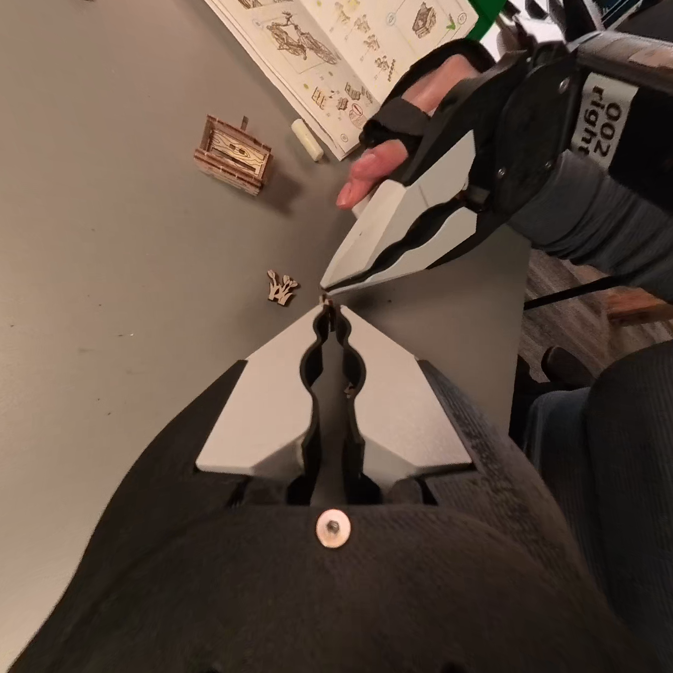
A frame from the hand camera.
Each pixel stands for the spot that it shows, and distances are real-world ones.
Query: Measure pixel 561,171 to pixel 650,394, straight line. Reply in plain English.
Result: A string stretched from pixel 561,171 to pixel 650,394 would measure 0.219 metres.
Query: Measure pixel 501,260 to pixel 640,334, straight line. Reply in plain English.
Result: A string stretched from pixel 501,260 to pixel 640,334 would measure 3.064 metres.
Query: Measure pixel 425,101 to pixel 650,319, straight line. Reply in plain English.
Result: A string stretched from pixel 425,101 to pixel 650,319 would measure 2.784 metres.
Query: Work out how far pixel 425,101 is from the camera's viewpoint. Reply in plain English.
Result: The photo places pixel 425,101 at a depth of 0.156 metres.
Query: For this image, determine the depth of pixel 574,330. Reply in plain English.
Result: In camera coordinates, pixel 574,330 has a depth of 1.815 metres.
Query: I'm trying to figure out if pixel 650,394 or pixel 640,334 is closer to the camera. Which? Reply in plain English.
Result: Looking at pixel 650,394 and pixel 640,334, the camera sits closer to pixel 650,394.
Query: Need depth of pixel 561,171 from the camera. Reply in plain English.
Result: Pixel 561,171 has a depth from the camera of 0.270 metres.
